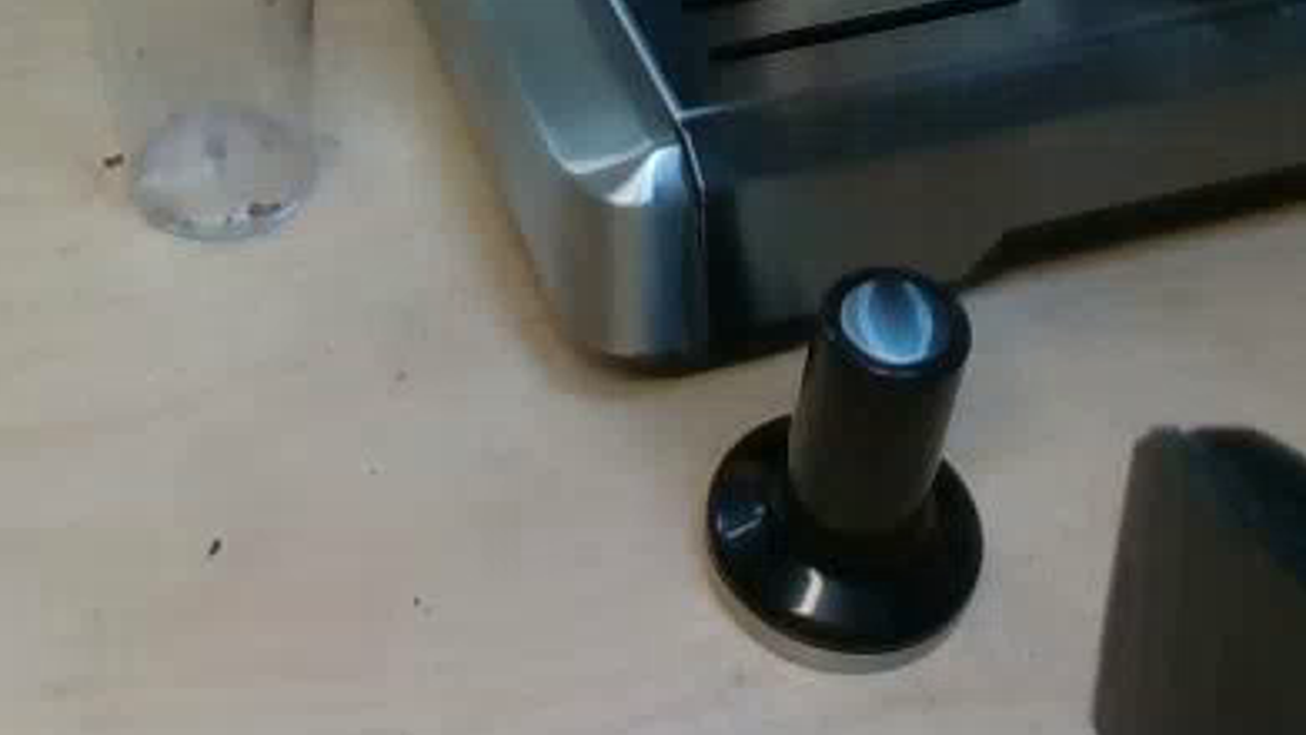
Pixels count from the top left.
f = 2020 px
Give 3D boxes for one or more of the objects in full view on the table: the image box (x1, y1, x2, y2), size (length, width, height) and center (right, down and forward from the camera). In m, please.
black coffee tamper: [708, 271, 982, 668]; [0.047, 0.038, 0.069]; [0.035, 0.017, 0.356] m

